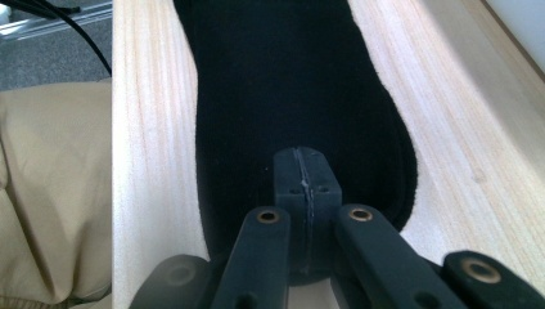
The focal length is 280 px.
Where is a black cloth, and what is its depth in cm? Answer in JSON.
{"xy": [292, 92], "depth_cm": 11.9}
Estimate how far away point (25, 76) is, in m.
0.960
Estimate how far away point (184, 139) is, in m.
0.129
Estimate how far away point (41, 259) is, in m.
0.214
